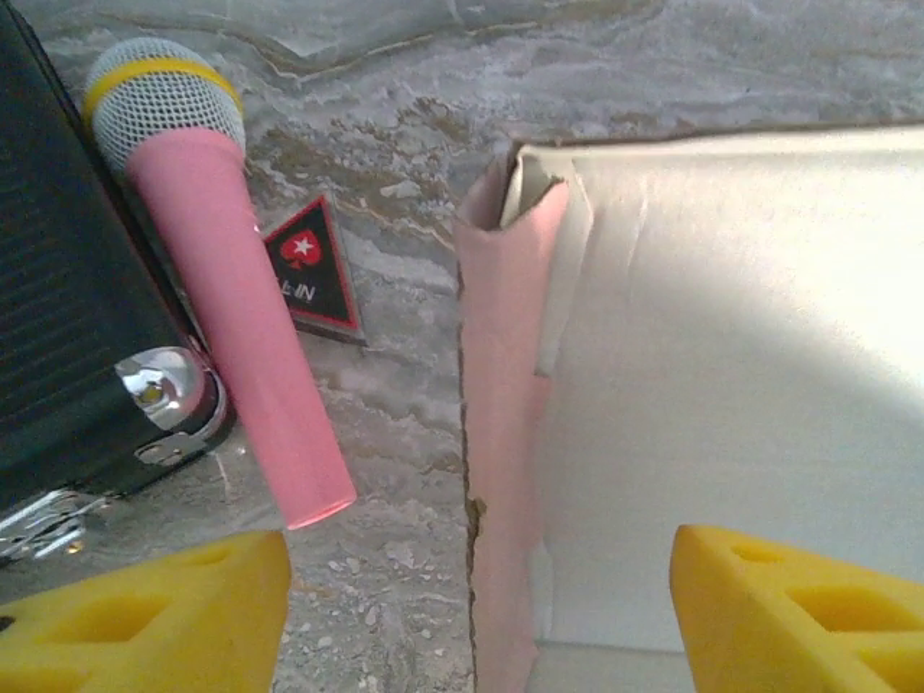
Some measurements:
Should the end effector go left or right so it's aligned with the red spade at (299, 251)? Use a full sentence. Relative to my fingers, the red spade at (299, 251) is on my left.
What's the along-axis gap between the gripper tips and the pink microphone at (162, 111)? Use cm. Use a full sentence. Along where the gripper points, the separation between its tips and the pink microphone at (162, 111) is 12.7 cm.
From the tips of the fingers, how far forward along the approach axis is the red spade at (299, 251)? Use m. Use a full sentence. The remaining forward travel before the fingers are even with the red spade at (299, 251) is 0.139 m.
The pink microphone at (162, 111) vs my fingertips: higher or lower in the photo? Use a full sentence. In the photo, the pink microphone at (162, 111) appears higher than the fingertips.
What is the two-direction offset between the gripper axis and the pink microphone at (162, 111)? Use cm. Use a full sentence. Move the gripper 10.2 cm to the left and 6.2 cm up.
